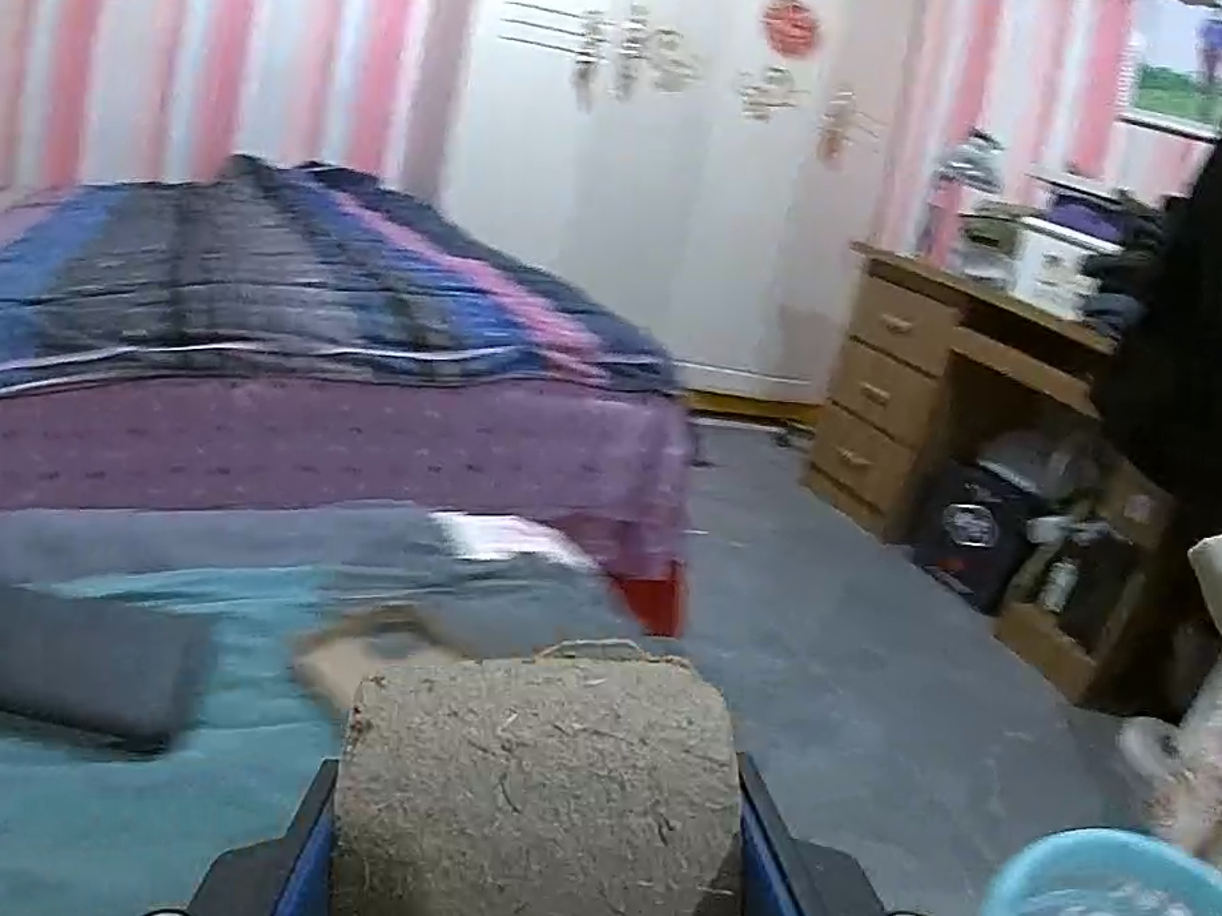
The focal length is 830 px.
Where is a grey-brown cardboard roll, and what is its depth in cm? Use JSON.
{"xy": [535, 824], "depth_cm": 10.0}
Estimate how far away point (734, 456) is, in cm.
244.2
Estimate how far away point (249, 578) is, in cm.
41.8
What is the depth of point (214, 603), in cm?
39.4
